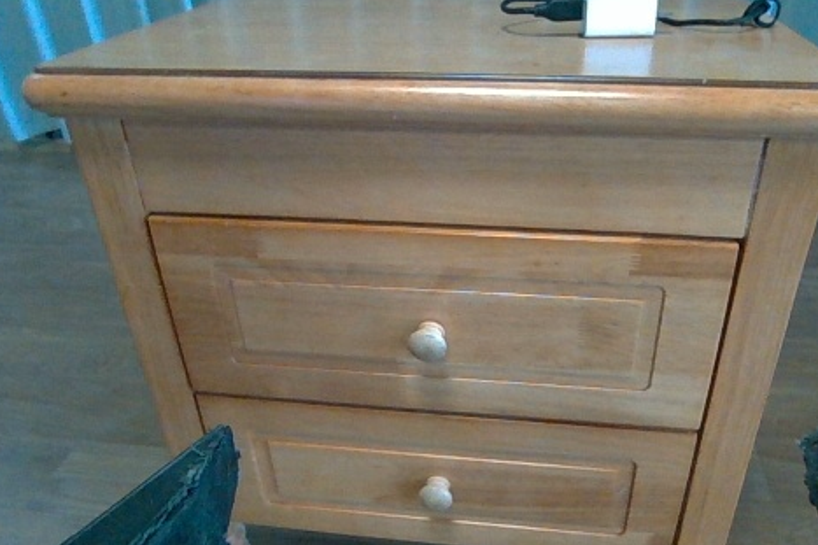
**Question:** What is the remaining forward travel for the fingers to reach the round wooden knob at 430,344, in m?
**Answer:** Around 0.296 m

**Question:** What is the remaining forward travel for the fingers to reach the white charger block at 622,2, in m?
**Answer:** Around 0.419 m

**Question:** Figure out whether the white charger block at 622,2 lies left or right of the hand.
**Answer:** Right

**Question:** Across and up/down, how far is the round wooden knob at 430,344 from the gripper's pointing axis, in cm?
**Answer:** Left: 2.4 cm / down: 18.8 cm

